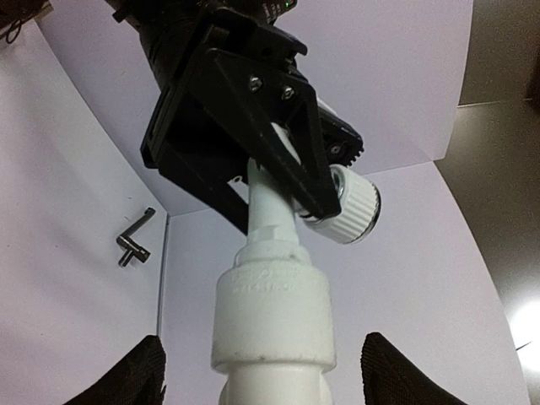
Prompt: From the camera's perspective, should a hand pushing the ribbed round knob sideways toward the gripper start on its left or right side?
Response: Right

Prompt: If the white tubular fitting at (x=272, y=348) were picked up and set down right beside the ribbed round knob, would it have moved mostly toward the camera or away from the camera?
Response: Away from the camera

Prompt: Which vertical edge of the frame is the closest one to the ribbed round knob, right or left?
Response: Right

Prompt: If someone wrongly assumed the white tubular fitting and the ribbed round knob were equally far from the camera, would they overestimate or underestimate how big the white tubular fitting is compared with the ribbed round knob?
Response: Overestimate

Prompt: Reading the photo row by row from the bottom, which of the white tubular fitting or the ribbed round knob would you reach first?
Response: The white tubular fitting

Prompt: If a horizontal line swept up the image from its bottom edge, which would it touch first, the white tubular fitting or the ribbed round knob?
Response: The white tubular fitting

